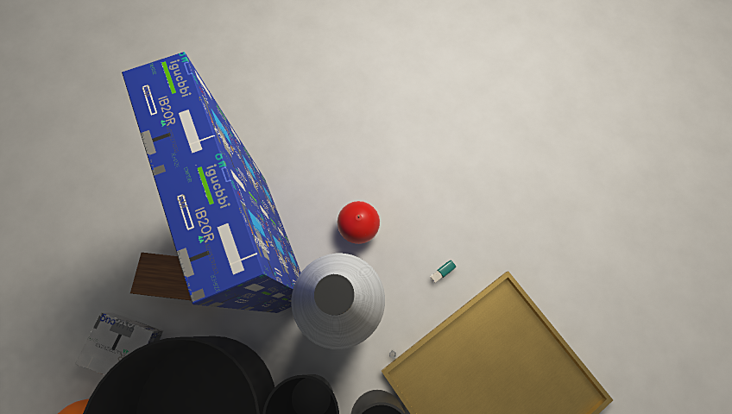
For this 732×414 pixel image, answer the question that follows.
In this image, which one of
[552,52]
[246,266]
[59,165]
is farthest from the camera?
[552,52]

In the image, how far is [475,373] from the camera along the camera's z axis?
22.41 inches

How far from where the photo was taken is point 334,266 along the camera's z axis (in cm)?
34.7

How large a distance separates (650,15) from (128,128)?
3.228ft

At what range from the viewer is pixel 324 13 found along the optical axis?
740mm

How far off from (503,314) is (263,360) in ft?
1.184

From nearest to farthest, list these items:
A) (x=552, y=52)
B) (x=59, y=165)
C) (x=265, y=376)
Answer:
1. (x=265, y=376)
2. (x=59, y=165)
3. (x=552, y=52)

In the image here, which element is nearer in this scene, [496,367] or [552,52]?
[496,367]

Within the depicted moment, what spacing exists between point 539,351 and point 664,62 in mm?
586

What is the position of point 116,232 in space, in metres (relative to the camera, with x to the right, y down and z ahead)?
(-0.388, 0.040, 0.615)

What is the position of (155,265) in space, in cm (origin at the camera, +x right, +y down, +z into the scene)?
(-29.8, 8.2, 55.8)

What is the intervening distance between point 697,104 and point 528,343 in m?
0.539

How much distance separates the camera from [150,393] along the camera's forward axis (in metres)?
0.549

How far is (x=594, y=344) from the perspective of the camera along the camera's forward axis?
588 millimetres

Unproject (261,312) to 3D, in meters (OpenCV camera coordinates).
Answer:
(-0.155, 0.158, 0.587)

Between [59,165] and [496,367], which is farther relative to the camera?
[59,165]

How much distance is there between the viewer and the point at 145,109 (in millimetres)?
321

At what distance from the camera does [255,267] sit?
288 millimetres

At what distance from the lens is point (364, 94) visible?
2.279 ft

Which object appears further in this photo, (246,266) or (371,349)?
(371,349)

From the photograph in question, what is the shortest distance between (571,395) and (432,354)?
0.669 ft

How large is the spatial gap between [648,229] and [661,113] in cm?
22.3

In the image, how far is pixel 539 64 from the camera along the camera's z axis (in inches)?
28.44
